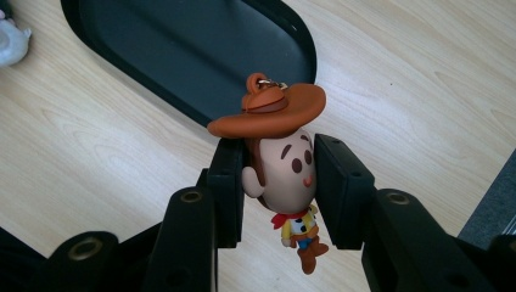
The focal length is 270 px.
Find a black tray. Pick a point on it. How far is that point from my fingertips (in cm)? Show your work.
Where the fingertips would meet: at (278, 161), depth ≈ 11.2 cm
Black tray: at (189, 45), depth ≈ 30.2 cm
Ahead = object depth - fingertip depth = 30.2 - 11.2 = 19.0 cm
Right of the fingertips ≈ -8.7 cm
Down from the fingertips ≈ -12.1 cm
Total distance = √(ahead² + right² + down²) = √(19.0² + (-8.7)² + (-12.1)²) = 24.1 cm
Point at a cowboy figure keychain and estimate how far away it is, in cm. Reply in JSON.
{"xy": [280, 107], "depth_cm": 9.1}
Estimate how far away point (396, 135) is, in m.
0.301
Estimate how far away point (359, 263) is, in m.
0.299
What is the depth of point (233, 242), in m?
0.081
